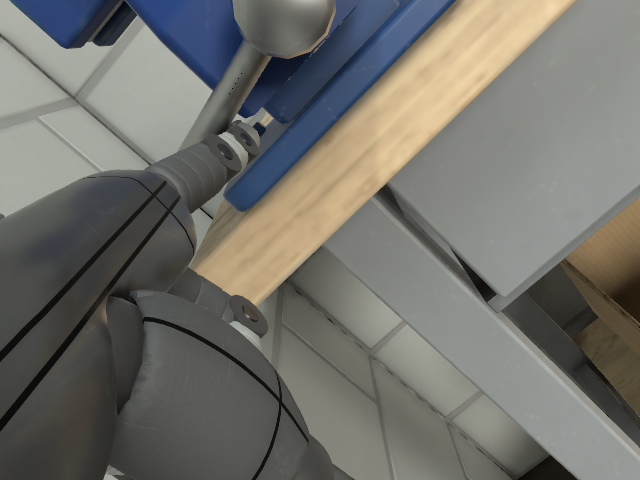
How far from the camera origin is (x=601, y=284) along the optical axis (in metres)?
0.802

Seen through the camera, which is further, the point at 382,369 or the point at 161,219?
the point at 382,369

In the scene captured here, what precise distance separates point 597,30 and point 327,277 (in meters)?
0.743

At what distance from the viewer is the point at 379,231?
0.332 metres

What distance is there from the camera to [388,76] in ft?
0.804

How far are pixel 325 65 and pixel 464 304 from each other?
177 mm

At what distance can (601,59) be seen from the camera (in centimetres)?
29.8

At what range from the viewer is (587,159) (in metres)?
0.317

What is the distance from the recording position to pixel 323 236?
0.270 metres

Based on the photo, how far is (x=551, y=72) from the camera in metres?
0.300

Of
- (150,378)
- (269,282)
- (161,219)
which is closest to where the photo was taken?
(150,378)

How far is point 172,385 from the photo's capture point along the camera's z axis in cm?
7.3

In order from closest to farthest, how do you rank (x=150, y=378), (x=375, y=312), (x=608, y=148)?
(x=150, y=378) < (x=608, y=148) < (x=375, y=312)

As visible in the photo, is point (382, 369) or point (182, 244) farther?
point (382, 369)

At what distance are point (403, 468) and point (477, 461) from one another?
1.125 ft

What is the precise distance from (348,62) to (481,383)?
0.235 meters

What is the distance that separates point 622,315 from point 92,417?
25.87 inches

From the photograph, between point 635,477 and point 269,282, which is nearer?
point 269,282

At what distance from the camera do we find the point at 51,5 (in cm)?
20.8

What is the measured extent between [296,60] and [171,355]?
137 millimetres

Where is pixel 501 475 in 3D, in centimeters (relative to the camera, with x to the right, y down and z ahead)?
(37.0, 48.0, 113.3)

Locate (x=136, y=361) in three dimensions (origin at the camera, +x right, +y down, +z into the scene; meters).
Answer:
(-0.024, 0.016, 0.074)

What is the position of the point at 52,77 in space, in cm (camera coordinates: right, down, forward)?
(-41.9, -25.4, 87.1)
